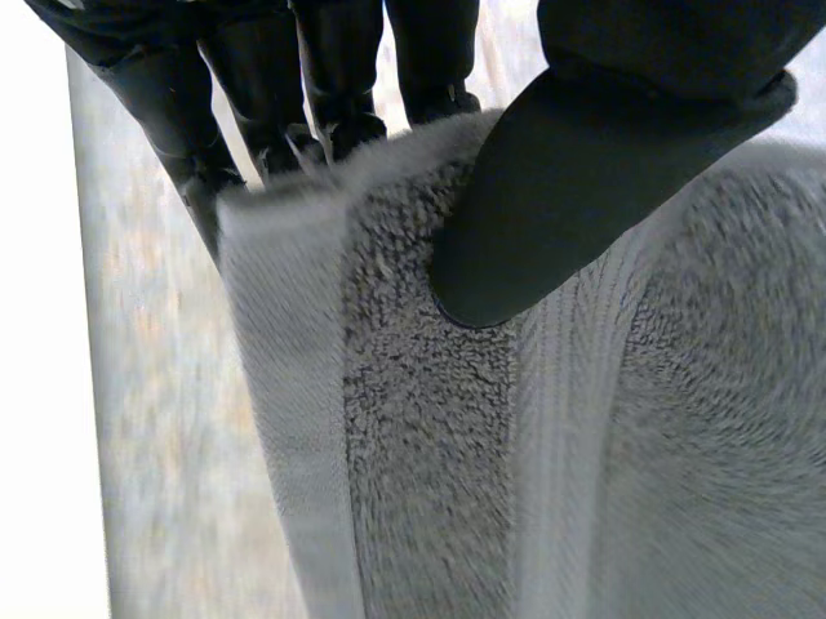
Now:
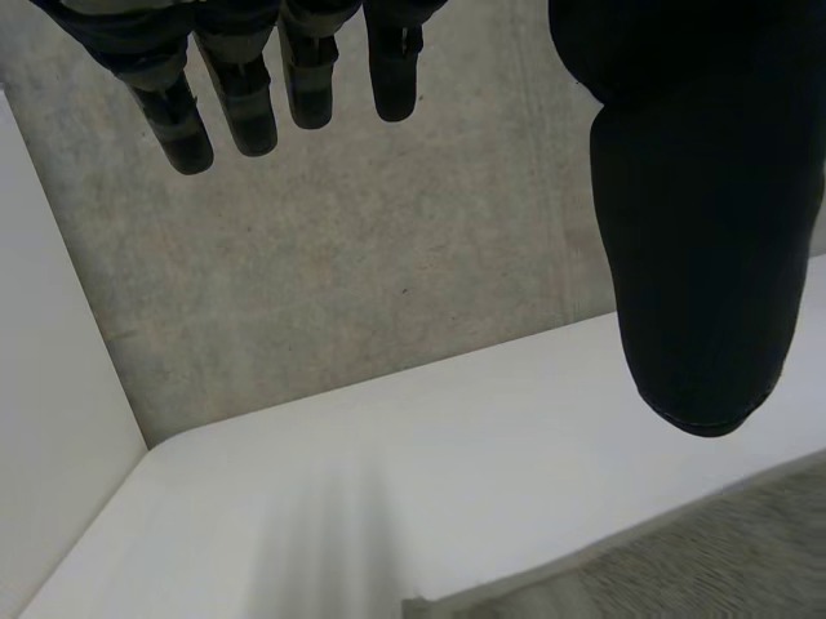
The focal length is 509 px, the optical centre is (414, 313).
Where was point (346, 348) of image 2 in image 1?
out of view
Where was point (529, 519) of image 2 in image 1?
out of view
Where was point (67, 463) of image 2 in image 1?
out of view
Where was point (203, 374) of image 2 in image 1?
out of view
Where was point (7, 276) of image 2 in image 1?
out of view
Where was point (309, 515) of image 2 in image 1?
out of view
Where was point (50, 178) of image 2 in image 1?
[114, 512]
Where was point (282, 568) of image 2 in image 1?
out of view
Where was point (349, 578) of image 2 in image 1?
out of view
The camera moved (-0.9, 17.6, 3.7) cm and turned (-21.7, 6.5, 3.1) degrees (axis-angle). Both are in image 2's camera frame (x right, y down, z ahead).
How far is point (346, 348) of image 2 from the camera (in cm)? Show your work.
Same point in image 1: out of view, so can't triangulate
Depth by eye ≈ 64.1 cm
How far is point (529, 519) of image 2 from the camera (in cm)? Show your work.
Same point in image 1: out of view, so can't triangulate
Depth by eye ≈ 33.3 cm
